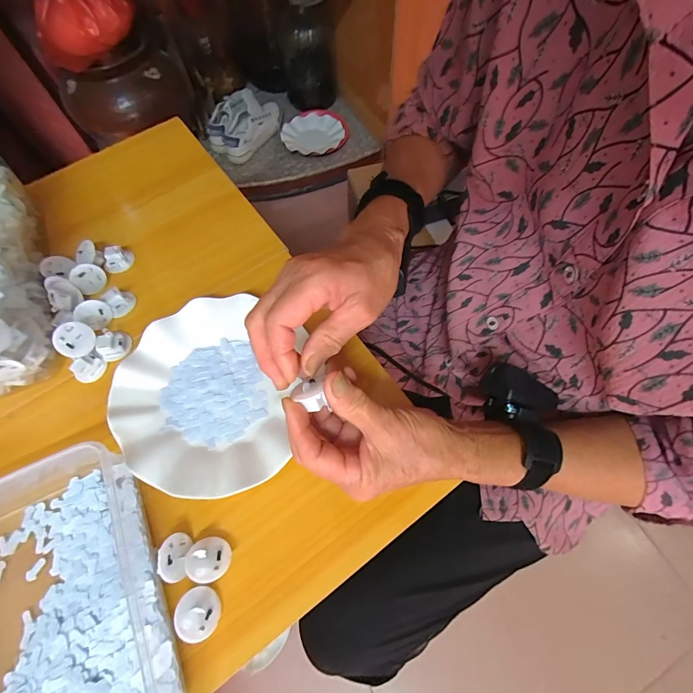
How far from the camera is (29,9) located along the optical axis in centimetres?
84.7

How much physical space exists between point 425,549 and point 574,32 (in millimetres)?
438

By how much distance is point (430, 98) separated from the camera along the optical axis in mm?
337

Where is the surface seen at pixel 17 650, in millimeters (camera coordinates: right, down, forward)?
(-244, 226, 278)

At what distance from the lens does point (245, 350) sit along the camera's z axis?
36.9 centimetres

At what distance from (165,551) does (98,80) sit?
1065 millimetres

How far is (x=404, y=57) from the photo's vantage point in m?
0.886

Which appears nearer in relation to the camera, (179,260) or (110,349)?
(110,349)

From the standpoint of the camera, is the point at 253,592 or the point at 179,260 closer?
the point at 253,592

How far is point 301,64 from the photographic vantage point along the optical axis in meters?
1.194

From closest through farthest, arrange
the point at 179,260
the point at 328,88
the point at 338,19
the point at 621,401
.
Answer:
1. the point at 621,401
2. the point at 179,260
3. the point at 338,19
4. the point at 328,88

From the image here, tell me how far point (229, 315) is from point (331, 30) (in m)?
1.016

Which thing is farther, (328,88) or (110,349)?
(328,88)

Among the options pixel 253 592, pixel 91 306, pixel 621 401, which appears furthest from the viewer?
pixel 91 306

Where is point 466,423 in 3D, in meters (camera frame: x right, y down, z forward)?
(0.097, 0.063, 0.302)

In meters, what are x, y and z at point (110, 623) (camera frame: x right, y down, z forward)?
(-0.173, 0.203, 0.274)

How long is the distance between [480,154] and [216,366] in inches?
11.57

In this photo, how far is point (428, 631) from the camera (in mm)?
404

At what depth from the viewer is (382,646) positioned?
393 mm

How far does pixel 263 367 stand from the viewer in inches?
10.42

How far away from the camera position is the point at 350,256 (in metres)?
0.255

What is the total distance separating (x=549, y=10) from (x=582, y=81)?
42 millimetres

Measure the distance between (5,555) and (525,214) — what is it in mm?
506
